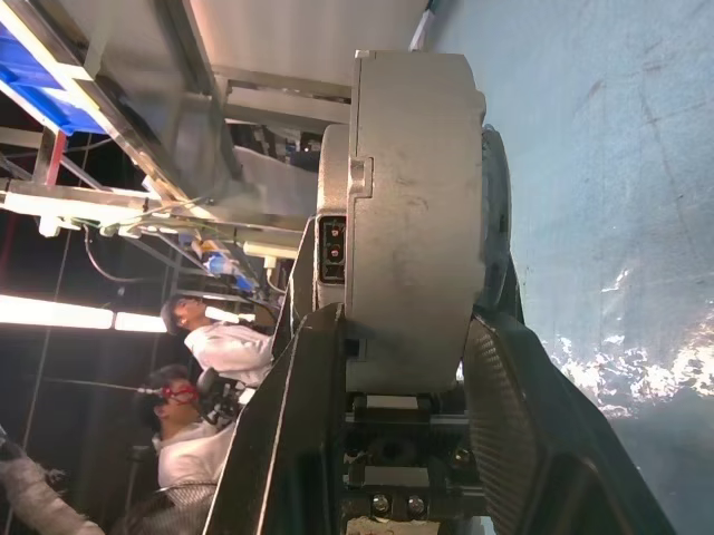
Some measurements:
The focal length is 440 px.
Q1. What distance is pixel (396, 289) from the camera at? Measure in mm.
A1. It's about 86 mm away.

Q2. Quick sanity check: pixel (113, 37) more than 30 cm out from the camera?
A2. yes

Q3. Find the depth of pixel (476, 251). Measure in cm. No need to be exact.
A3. Maybe 8 cm.

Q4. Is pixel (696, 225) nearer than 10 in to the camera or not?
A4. yes

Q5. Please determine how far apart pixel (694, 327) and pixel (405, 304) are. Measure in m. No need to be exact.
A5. Close to 0.14 m.

